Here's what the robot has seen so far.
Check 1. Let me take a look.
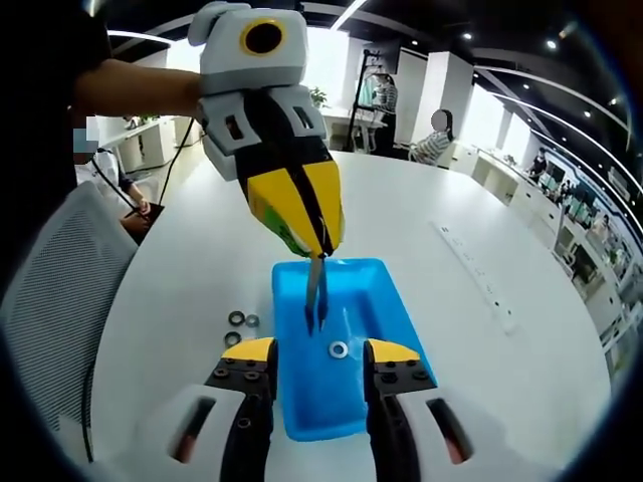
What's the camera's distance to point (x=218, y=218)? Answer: ~34.7 cm
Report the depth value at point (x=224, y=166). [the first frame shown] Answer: ~10.0 cm
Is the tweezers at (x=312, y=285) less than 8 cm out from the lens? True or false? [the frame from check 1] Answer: false
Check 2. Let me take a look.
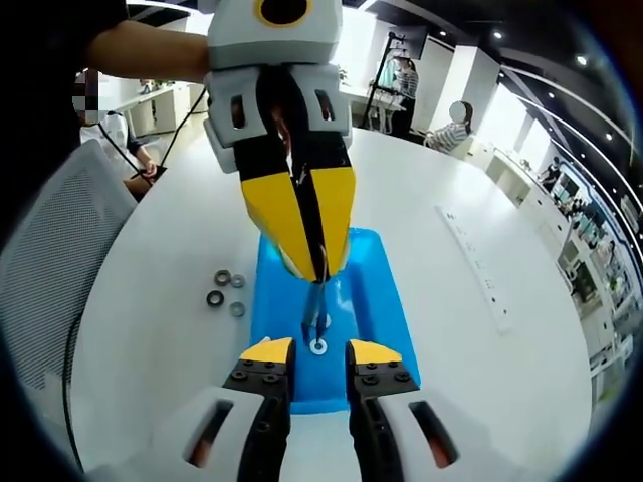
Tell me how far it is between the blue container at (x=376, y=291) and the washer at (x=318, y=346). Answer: ~7.9 cm
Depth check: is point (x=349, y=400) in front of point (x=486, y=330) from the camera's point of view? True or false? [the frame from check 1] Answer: true
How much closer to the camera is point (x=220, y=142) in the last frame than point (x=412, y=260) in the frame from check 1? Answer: 24.0 cm
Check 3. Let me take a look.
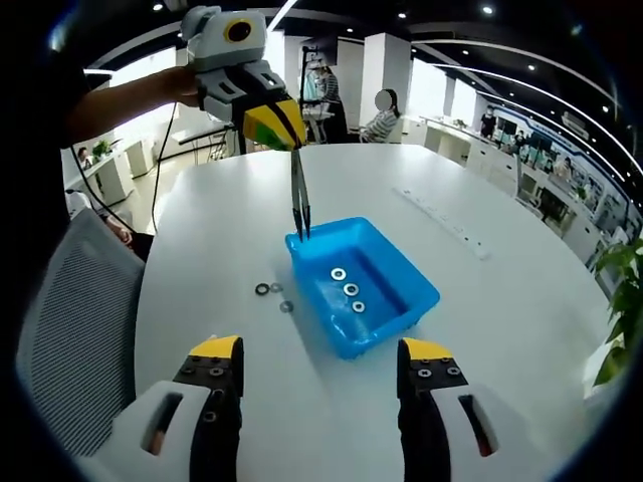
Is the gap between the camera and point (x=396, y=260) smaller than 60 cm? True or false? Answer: true
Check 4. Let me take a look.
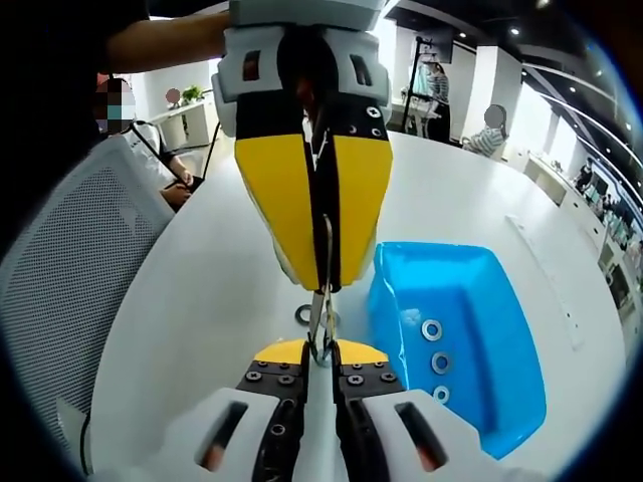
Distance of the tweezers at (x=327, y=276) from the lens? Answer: ~6.2 cm
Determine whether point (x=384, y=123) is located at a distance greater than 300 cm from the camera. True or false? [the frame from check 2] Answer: false
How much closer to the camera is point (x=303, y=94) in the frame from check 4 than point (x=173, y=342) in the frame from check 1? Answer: 10.0 cm
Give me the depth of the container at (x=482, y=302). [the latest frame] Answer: ~15.0 cm
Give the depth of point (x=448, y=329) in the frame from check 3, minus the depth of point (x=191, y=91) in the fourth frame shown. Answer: -199.3 cm
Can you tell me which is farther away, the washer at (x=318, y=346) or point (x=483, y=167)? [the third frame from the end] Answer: point (x=483, y=167)
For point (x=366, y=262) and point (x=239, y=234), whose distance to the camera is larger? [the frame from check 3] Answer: point (x=239, y=234)
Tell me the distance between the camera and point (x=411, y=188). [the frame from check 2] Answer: ~43.3 cm
